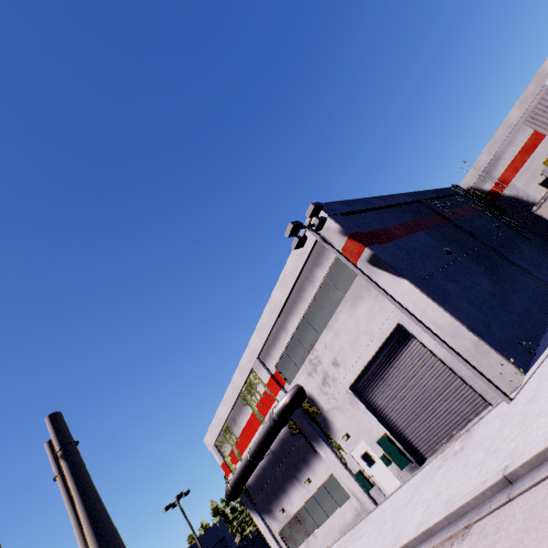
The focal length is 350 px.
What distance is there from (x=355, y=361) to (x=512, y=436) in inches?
359

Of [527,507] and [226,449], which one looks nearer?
[527,507]

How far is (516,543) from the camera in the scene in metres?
5.91

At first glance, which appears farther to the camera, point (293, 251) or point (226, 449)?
point (226, 449)

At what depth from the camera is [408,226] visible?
1988 cm

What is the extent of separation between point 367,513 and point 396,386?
7.58m

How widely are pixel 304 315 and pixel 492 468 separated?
12044 mm

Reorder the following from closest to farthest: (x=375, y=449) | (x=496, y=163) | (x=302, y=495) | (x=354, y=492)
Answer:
1. (x=375, y=449)
2. (x=354, y=492)
3. (x=302, y=495)
4. (x=496, y=163)

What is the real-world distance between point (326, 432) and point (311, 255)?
10010mm

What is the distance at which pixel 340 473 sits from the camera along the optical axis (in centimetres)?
2006

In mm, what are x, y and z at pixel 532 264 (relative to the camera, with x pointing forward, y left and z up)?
(22503, -17228, 694)

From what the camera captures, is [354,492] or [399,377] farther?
[354,492]

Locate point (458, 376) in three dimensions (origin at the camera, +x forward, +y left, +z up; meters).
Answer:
(14.17, -7.46, -4.07)

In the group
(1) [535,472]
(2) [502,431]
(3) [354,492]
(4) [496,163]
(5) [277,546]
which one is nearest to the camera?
(1) [535,472]

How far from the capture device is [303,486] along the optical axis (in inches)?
903

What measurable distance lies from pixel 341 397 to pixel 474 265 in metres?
10.2

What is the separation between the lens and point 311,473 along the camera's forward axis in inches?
871

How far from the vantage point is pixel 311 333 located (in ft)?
64.6

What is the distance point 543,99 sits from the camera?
19913 millimetres

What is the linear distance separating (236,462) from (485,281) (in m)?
22.0

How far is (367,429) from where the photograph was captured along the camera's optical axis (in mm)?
18227

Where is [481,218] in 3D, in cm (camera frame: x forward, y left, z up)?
(2668, -1648, 440)

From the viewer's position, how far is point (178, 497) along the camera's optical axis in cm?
3226
